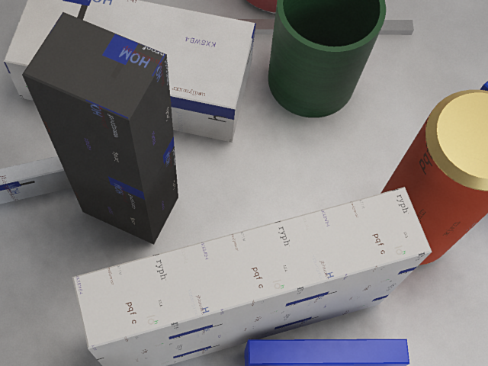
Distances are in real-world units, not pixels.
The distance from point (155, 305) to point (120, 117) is 0.089 m.
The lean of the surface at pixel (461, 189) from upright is 0°.
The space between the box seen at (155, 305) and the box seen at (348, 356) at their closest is 0.004 m.
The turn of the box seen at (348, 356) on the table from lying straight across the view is 2°.
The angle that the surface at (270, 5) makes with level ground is 90°.
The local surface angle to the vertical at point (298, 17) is 1°.
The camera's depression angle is 67°.
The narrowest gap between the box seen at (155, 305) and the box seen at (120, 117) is 0.040 m.
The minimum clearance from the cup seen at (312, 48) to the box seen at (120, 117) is 0.095 m.
